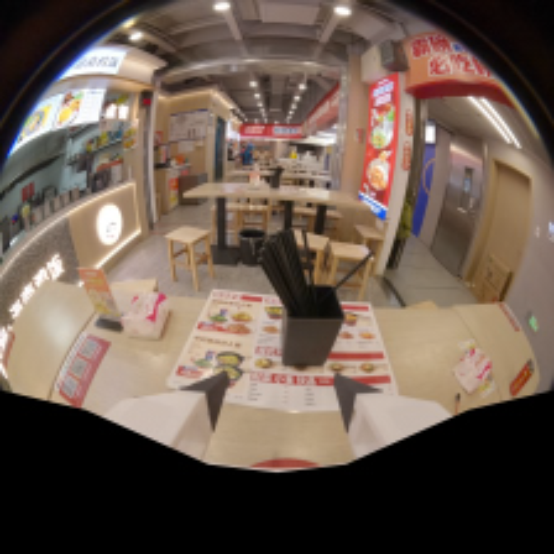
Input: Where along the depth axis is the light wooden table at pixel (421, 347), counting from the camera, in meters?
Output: 0.407 meters.
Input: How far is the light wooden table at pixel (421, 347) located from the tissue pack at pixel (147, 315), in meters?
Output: 0.614 meters.
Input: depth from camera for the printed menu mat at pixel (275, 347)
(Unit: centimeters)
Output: 40.9 centimeters.
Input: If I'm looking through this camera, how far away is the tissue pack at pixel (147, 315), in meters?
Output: 0.381 meters.
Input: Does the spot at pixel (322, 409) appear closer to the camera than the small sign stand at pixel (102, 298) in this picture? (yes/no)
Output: Yes.
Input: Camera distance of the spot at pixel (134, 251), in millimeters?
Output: 2342 millimeters.
